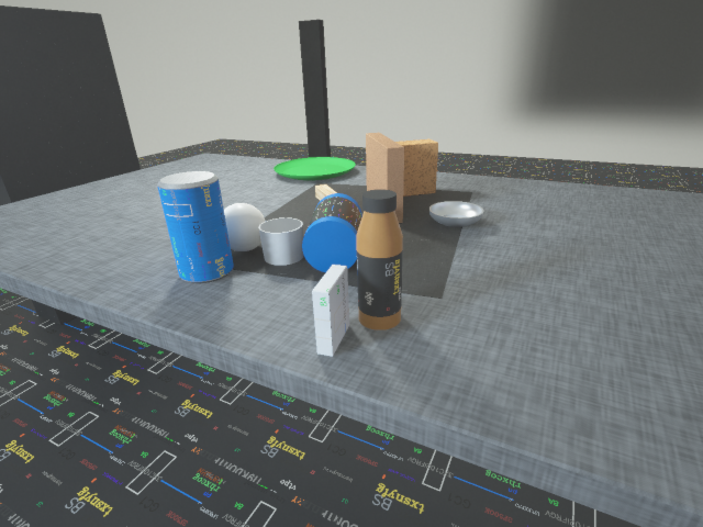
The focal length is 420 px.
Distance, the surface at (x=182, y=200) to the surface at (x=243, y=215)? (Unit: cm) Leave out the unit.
10.2
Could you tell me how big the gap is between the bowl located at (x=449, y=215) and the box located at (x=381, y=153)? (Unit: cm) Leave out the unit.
4.1
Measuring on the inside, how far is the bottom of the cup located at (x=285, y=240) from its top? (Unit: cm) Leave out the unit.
3.7
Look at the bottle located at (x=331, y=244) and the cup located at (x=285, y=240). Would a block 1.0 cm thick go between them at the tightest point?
No.
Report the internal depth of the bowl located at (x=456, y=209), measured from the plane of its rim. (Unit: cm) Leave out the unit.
1.8
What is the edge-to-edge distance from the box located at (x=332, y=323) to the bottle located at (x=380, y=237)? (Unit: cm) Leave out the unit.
1.1
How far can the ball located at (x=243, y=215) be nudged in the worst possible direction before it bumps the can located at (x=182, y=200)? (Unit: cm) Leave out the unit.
1.0
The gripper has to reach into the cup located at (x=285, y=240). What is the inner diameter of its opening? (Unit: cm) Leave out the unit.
5.4
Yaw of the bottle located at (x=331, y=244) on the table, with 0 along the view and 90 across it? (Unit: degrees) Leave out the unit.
4
